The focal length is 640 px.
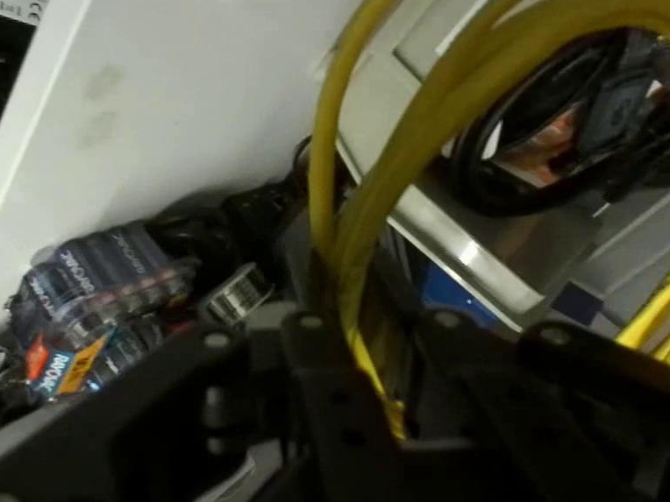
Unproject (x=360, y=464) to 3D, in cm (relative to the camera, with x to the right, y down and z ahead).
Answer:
(0.3, 2.6, 8.1)

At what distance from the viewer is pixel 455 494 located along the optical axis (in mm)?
86

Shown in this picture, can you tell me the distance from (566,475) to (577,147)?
303 mm

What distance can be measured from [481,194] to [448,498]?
23.9 cm

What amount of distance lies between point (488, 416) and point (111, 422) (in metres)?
0.054

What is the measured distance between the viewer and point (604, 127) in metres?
0.355

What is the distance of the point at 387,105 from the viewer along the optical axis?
0.292 metres

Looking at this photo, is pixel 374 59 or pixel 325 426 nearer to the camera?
pixel 325 426

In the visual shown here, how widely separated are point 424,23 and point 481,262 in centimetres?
10.7

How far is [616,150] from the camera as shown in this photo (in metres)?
0.365

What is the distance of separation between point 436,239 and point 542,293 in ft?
0.169

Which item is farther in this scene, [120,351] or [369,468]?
[120,351]

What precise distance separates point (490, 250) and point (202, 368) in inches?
8.06

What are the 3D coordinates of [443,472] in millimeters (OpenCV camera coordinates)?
(14, 30, 89)

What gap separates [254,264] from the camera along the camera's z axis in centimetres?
40.5

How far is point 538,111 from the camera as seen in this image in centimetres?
32.6

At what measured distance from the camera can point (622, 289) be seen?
1.768 feet

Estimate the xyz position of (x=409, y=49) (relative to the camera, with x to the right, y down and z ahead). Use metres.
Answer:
(0.031, -0.088, 0.287)

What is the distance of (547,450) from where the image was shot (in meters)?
0.087

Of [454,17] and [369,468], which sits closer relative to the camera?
[369,468]

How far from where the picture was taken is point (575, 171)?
0.365m
